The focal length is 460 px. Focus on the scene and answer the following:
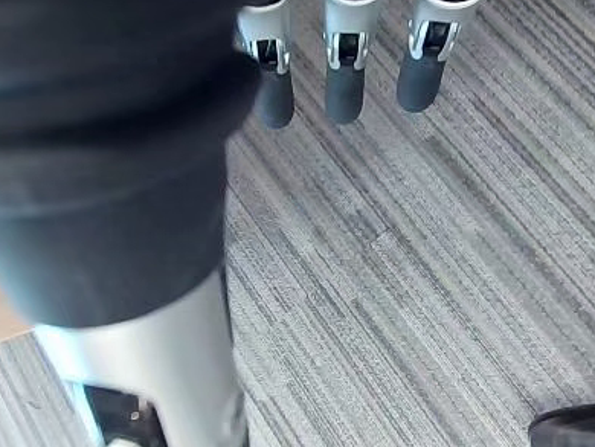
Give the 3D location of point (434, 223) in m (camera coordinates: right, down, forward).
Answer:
(0.181, 0.000, 0.618)

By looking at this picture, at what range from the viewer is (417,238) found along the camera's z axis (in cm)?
63.5

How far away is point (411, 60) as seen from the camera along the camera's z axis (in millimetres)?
158

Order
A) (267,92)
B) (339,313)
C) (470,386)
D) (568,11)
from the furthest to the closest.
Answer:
(339,313) → (470,386) → (568,11) → (267,92)

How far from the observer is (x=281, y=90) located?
156mm

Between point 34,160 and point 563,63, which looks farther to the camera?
point 563,63

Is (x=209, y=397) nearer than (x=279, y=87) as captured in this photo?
Yes

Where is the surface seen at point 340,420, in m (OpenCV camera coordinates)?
(0.068, 0.315, 0.744)

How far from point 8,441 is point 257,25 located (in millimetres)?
1774

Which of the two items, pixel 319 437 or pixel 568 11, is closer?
pixel 568 11

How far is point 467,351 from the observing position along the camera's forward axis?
2.038 ft

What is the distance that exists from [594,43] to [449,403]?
0.48 meters

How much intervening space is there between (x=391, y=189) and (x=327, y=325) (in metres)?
0.24

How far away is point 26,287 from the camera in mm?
45

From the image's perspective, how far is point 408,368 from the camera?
26.40 inches

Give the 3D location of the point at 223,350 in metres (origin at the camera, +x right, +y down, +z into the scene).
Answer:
(-0.010, 0.016, 0.060)

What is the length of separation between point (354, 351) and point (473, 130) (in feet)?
1.20

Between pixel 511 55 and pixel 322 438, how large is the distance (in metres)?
0.63

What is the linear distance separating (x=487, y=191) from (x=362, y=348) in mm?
297

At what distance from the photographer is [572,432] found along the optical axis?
52.9cm

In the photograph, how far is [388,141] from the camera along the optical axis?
2.080ft

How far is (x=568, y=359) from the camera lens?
55.8 cm

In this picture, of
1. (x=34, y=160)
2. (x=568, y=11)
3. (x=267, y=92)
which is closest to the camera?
(x=34, y=160)
